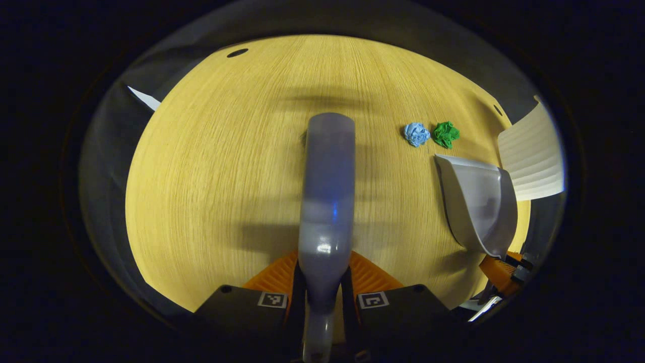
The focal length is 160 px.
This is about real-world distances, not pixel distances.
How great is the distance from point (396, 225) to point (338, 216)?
0.280 ft

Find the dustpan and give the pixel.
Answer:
(478, 201)

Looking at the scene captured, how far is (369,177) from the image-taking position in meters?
0.155

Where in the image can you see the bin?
(531, 156)

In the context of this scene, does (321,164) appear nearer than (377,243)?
Yes

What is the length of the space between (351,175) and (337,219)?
34mm

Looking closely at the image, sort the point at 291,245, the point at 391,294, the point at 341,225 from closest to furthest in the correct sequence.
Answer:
the point at 391,294, the point at 341,225, the point at 291,245

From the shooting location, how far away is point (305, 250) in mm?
96

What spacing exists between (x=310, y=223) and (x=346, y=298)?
5.8cm

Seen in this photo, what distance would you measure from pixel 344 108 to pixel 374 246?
17.5cm

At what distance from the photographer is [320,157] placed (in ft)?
0.335

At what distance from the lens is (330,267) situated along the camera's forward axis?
92mm

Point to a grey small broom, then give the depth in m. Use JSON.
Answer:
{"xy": [327, 186], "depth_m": 0.099}

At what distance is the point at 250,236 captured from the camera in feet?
0.458

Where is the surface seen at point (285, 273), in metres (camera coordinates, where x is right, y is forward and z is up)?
(-0.025, 0.093, -0.069)

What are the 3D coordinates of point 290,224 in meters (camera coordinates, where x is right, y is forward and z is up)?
(-0.029, 0.144, -0.042)

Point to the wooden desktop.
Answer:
(227, 166)

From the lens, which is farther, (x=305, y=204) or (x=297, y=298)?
(x=305, y=204)

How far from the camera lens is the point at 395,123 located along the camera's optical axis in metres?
0.170

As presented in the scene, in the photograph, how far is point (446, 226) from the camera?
0.146 m

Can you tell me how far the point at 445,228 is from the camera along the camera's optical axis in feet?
0.479
